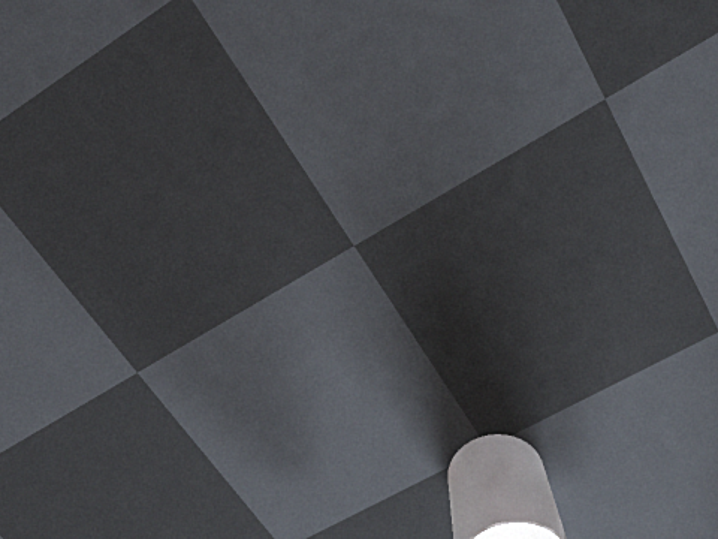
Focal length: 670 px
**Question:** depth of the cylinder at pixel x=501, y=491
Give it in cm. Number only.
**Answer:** 12.5

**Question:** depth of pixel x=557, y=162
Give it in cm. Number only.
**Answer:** 12.2

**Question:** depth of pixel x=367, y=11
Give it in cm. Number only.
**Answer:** 11.6

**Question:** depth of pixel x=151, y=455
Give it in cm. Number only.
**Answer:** 15.0

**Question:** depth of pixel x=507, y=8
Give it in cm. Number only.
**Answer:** 11.4

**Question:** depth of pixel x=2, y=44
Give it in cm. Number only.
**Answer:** 12.2

